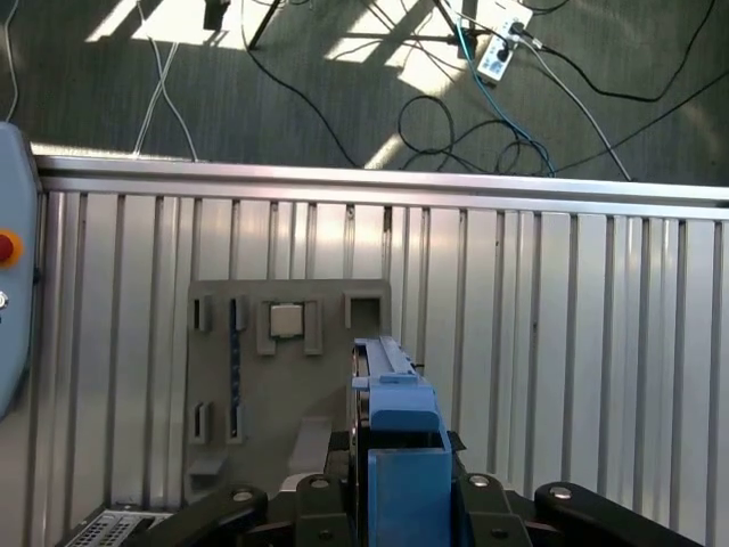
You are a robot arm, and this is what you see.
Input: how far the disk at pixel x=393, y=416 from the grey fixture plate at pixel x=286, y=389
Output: About 36 cm
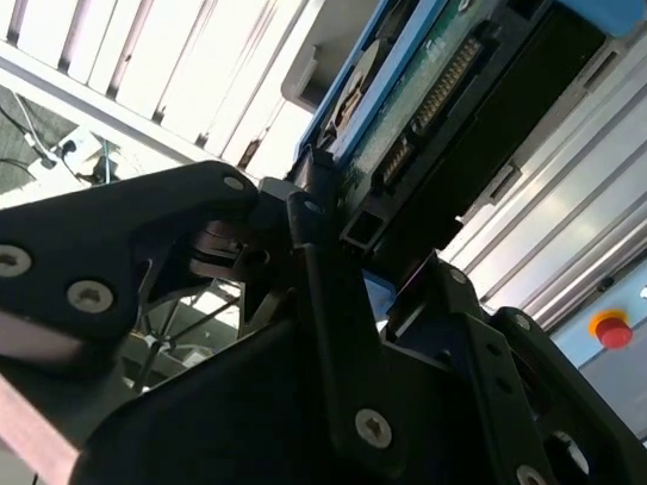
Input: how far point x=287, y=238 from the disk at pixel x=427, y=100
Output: About 5 cm
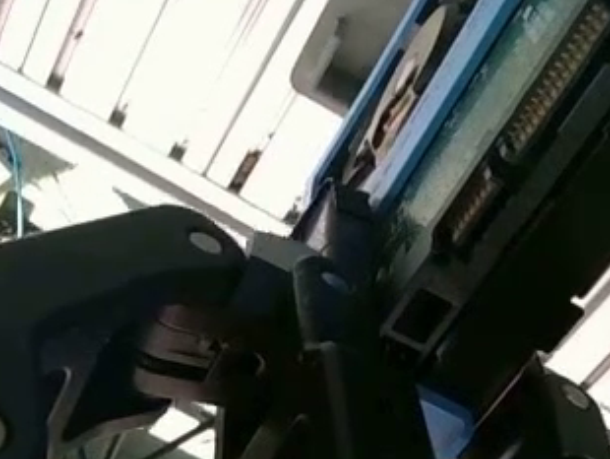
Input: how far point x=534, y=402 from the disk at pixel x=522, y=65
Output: About 5 cm
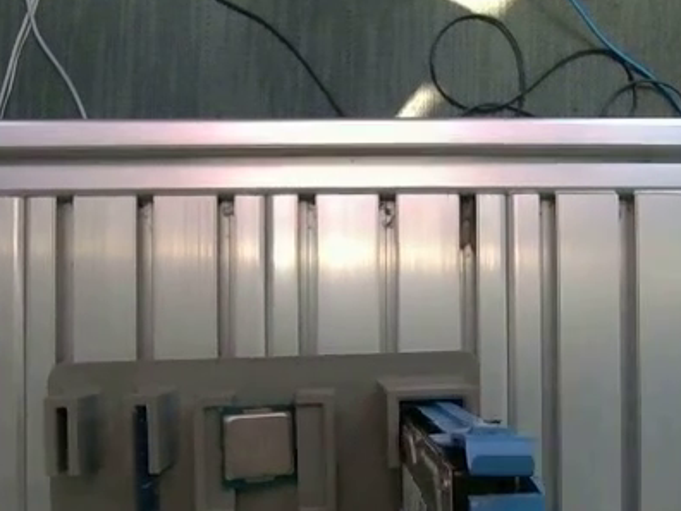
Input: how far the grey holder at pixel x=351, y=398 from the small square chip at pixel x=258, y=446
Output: About 5 cm
